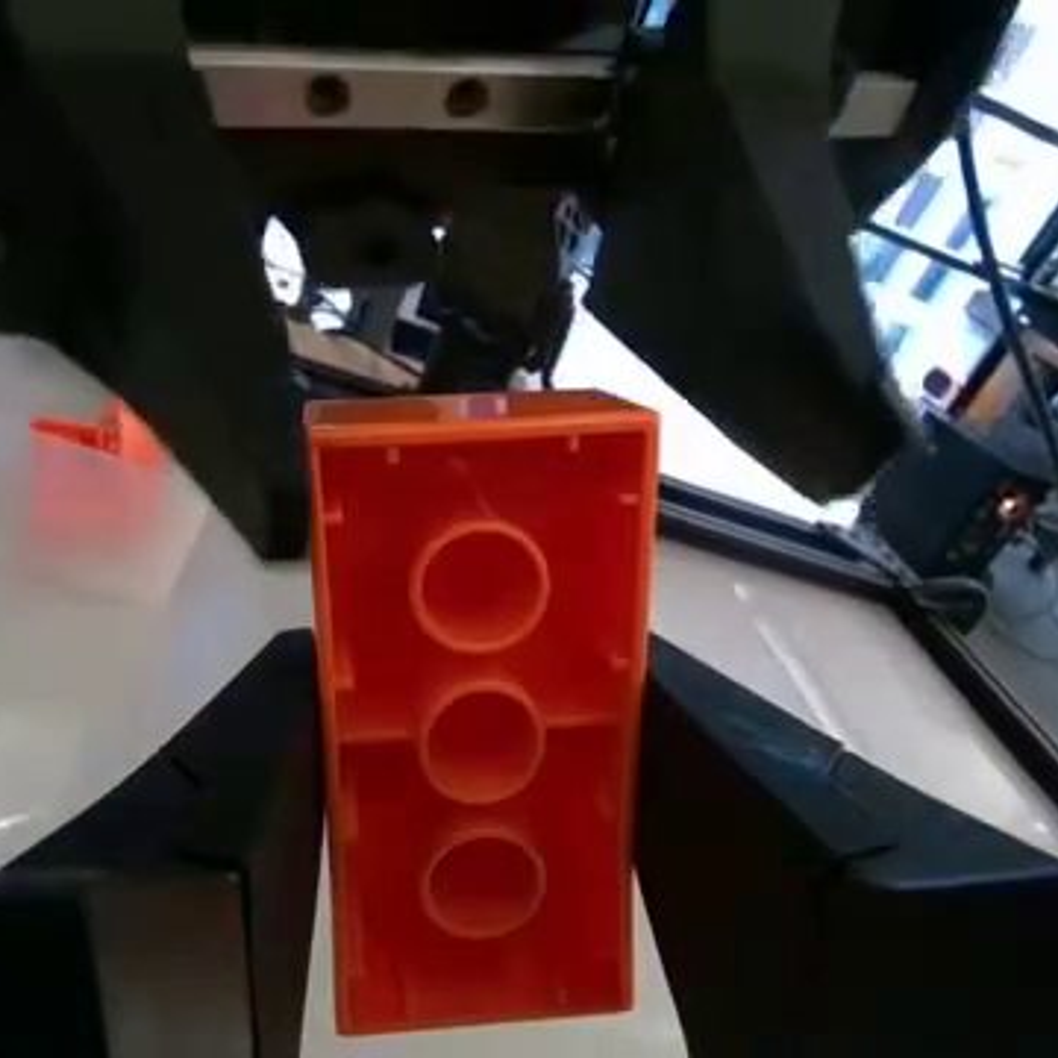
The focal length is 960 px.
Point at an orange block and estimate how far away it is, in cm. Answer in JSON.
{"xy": [480, 489], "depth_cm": 8.3}
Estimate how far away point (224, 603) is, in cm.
41.9
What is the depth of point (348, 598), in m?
0.09
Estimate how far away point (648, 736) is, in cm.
9.3
